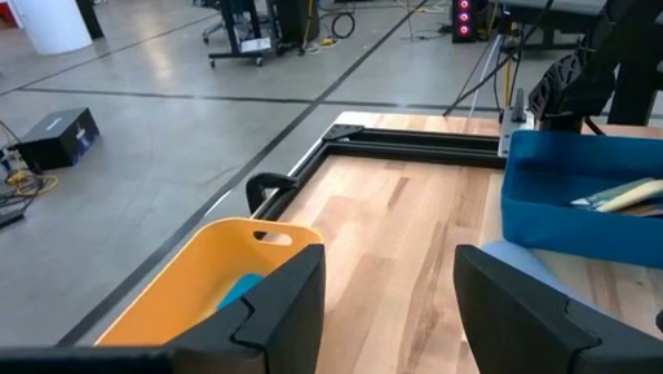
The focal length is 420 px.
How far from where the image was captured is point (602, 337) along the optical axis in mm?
59

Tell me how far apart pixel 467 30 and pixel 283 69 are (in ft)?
6.007

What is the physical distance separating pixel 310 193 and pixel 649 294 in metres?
0.434

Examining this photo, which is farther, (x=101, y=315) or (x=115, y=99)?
(x=115, y=99)

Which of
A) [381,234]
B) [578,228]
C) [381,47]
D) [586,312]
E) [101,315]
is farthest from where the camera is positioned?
[381,47]

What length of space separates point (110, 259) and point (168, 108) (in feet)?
5.918

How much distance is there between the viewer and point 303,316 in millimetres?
78

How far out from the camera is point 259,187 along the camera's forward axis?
0.629m

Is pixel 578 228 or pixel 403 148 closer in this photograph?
pixel 578 228

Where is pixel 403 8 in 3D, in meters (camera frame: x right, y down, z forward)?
(0.955, -2.343, 5.451)

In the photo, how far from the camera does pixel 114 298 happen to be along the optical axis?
1747mm

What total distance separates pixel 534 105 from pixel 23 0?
6009 millimetres

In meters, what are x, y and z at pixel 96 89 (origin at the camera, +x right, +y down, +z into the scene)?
(-2.248, -0.928, 4.103)

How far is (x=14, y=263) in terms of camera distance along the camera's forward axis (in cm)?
203.2

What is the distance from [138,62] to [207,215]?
333.9 cm

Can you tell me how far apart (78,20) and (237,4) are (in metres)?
2.420

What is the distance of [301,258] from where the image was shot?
0.312 ft

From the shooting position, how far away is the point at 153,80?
4125 millimetres

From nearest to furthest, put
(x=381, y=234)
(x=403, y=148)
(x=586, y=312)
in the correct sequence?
(x=586, y=312) < (x=381, y=234) < (x=403, y=148)

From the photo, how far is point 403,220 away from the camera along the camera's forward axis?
55.3 cm

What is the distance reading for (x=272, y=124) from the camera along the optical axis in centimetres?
295.8

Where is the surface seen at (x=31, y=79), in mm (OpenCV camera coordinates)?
(-3238, -1161, 4659)
